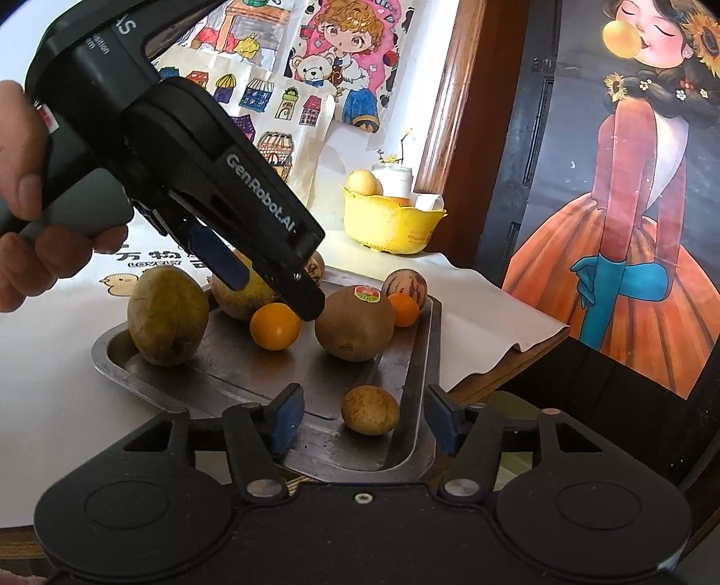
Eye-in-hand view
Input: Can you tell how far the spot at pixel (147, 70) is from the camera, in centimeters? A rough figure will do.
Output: 7
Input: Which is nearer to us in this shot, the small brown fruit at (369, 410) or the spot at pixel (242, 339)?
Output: small brown fruit at (369, 410)
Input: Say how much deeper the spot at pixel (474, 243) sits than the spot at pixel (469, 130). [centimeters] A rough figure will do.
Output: 20
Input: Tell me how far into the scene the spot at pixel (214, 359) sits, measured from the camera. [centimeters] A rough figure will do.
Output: 20
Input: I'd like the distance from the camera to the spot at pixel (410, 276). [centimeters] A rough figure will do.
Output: 34
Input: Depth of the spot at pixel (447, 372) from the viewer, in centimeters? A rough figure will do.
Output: 25
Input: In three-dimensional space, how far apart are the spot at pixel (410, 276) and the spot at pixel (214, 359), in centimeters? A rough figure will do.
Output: 21
